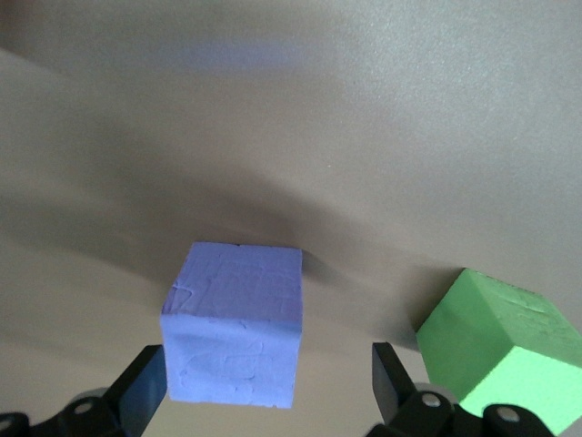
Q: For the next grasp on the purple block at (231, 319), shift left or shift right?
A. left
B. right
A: A
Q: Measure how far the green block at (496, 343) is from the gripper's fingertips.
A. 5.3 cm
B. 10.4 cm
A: B
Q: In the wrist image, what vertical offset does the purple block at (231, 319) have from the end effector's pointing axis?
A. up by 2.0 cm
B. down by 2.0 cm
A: A
